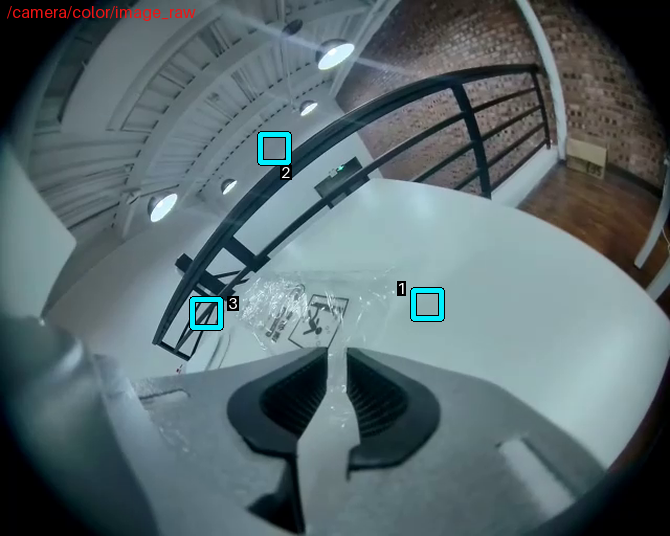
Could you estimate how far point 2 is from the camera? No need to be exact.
About 411 cm

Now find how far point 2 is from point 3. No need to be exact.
About 545 cm

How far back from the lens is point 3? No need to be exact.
About 83 cm

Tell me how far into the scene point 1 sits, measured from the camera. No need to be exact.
About 12 cm

